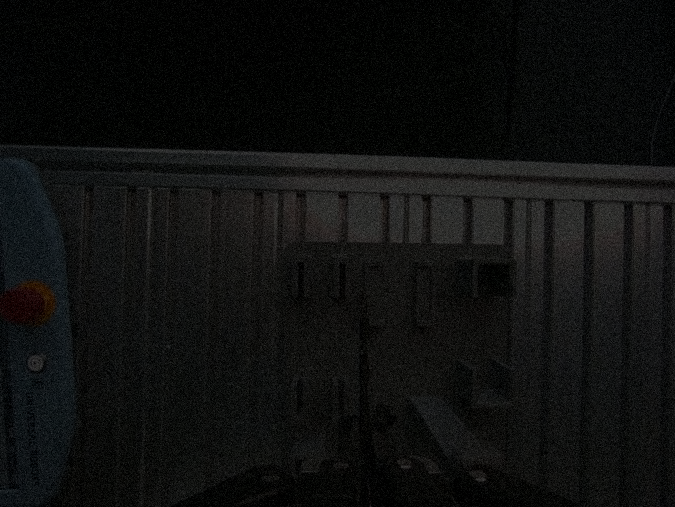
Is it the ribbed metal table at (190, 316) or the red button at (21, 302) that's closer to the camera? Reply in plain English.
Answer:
I'd say the red button.
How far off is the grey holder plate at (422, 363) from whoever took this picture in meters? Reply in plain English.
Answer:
0.386m, roughly.
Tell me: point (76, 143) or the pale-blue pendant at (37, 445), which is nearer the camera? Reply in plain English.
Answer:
The pale-blue pendant at (37, 445) is nearer.
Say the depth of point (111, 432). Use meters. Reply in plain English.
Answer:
Maybe 0.384m.
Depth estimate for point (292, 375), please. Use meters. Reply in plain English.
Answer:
Roughly 0.382m from the viewpoint.
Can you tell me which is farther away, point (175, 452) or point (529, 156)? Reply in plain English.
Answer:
Probably point (529, 156).
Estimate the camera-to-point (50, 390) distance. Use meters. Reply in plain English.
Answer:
Roughly 0.343m from the viewpoint.
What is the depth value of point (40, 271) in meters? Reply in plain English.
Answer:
Its depth is about 0.342m.
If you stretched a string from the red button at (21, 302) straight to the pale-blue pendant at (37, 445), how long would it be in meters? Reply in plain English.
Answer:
My estimate is 0.122m.
